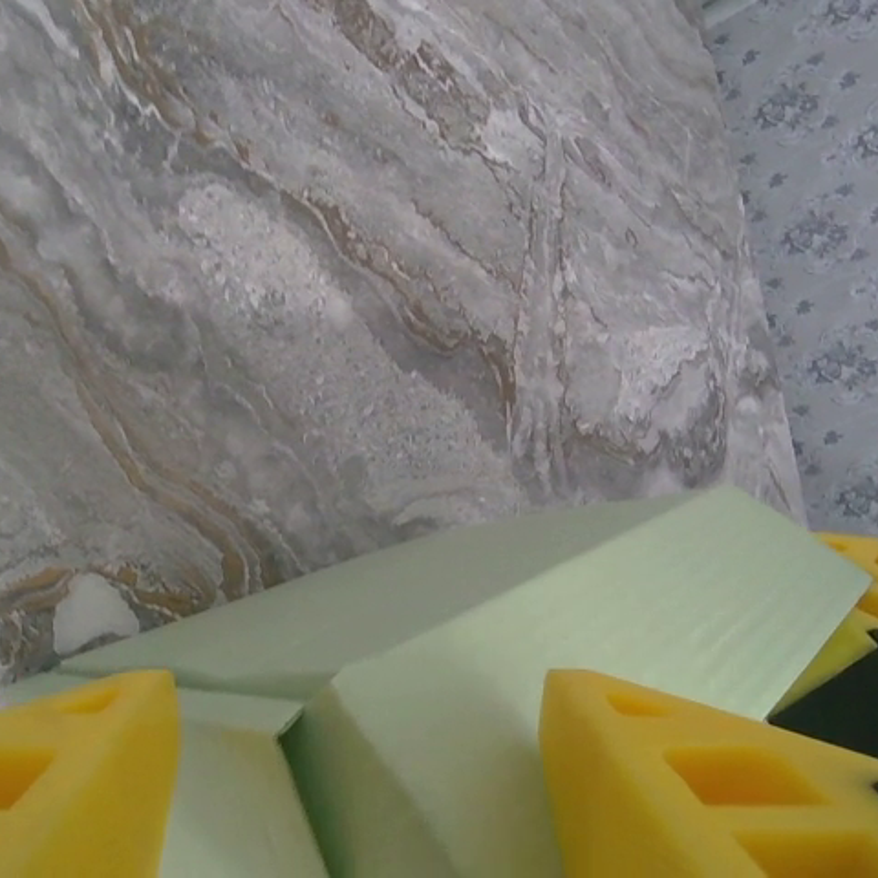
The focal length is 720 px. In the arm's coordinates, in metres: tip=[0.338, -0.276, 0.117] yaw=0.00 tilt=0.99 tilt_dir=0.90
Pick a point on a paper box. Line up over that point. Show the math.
Paper box: at (485, 641)
Where the gripper would land: (357, 710)
Error right in the picture ≈ 0.023 m
Error up in the picture ≈ 0.008 m
Picture right, in the arm's axes = (cos(yaw), sin(yaw)) = (cos(0.00), sin(0.00)) = (1.000, 0.000)
Picture up, in the arm's axes = (-sin(yaw), cos(yaw)) = (0.000, 1.000)
Move = error right · picture right + error up · picture up = 0.023 · (1.000, 0.000) + 0.008 · (0.000, 1.000) = (0.023, 0.008) m
New position = tip + move = (0.338, -0.276) + (0.023, 0.008) = (0.361, -0.268) m
Length of the move = √(0.023² + 0.008²) = 0.024 m
Lined up before moving (within 0.02 m)? 0.024 ≥ 0.02, so no
